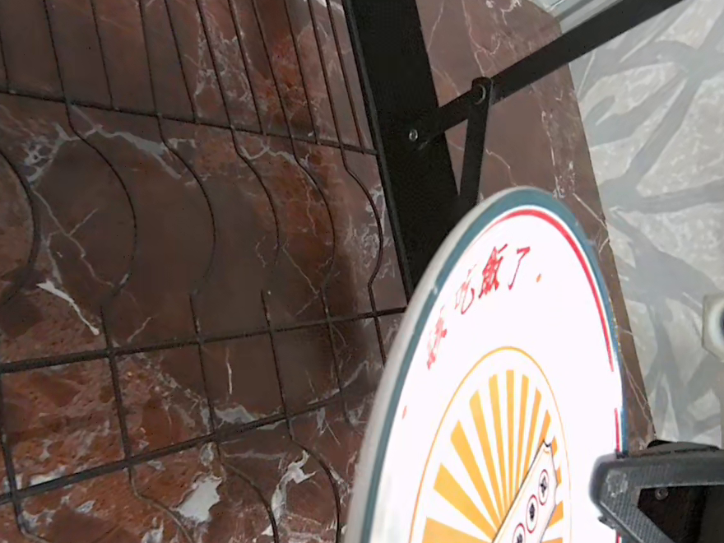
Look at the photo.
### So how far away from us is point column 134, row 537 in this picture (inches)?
8.1

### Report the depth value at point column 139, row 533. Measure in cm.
20.8

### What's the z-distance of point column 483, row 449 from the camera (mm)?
146

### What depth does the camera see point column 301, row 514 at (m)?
0.261

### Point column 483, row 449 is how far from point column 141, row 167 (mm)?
192

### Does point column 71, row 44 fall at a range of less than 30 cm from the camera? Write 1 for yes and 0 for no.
1

